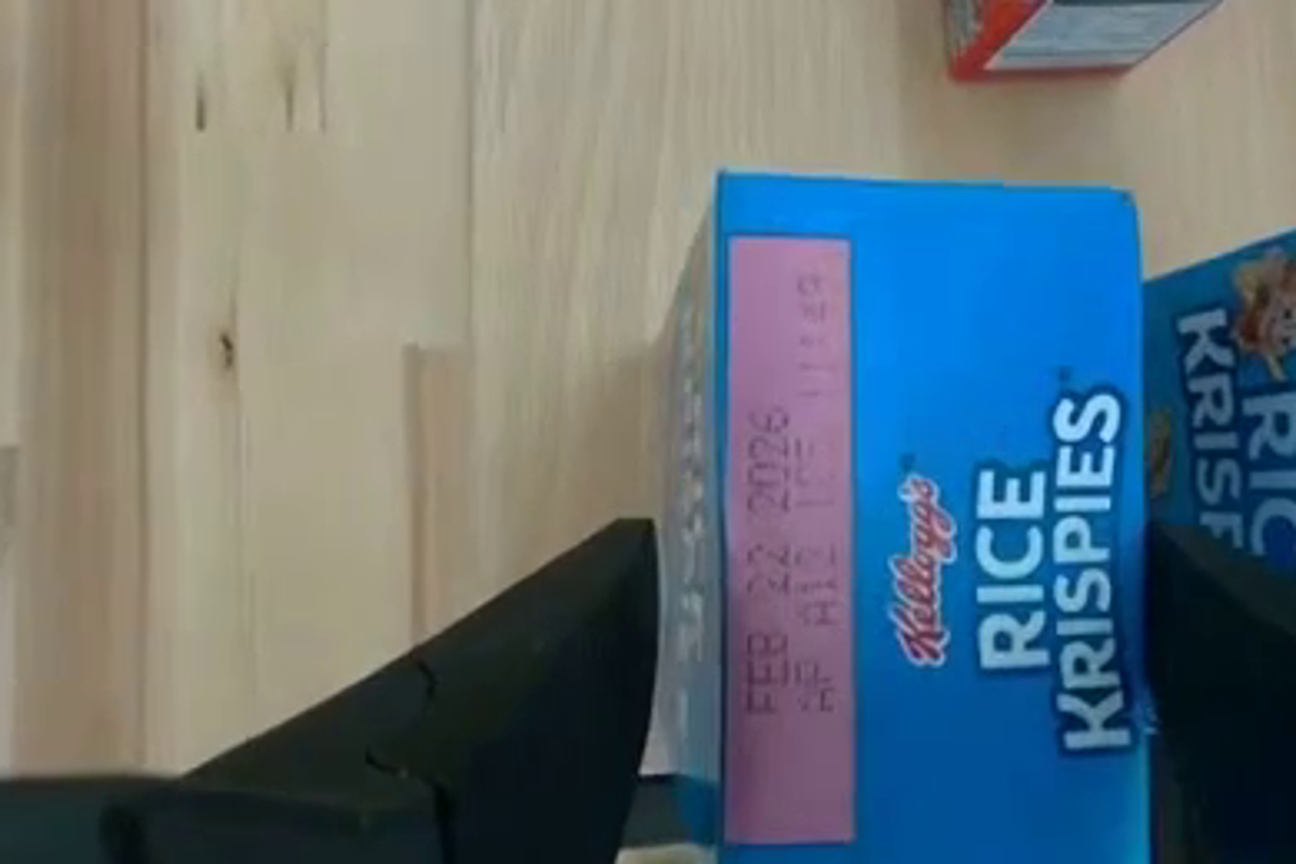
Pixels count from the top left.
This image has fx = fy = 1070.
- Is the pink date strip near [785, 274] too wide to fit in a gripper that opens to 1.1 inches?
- No
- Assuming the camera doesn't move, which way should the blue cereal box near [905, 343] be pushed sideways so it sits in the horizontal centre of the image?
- Left
